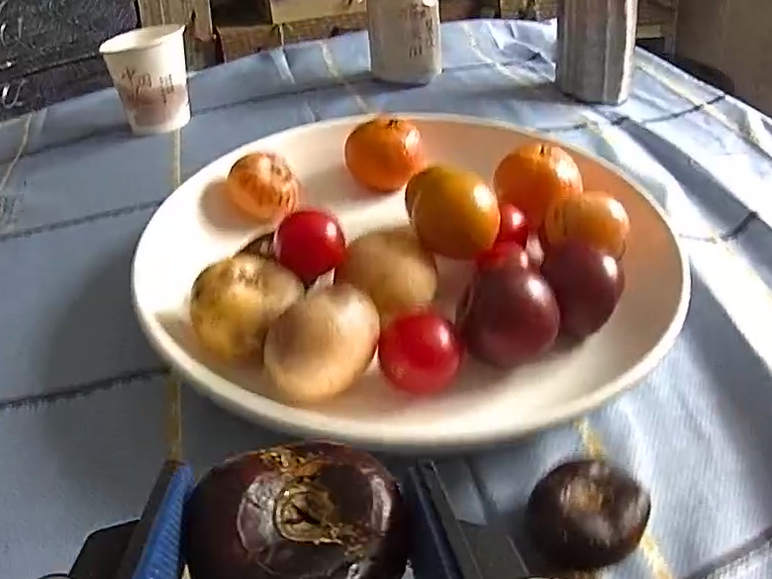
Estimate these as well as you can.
The dark purple fruit @ 296,539 doesn't move. Which way, right or left, does the red tomato @ 417,347 need to travel in the image to reach it? Answer: left
Is the red tomato @ 417,347 wider than 1.9 centimeters across? Answer: yes
would the dark purple fruit @ 296,539 travel farther from the camera or closer to it on its way to the paper cup? Answer: farther
quick depth q: does the red tomato @ 417,347 need to go farther from the cam or closer to the cam to get to the paper cup? Answer: farther
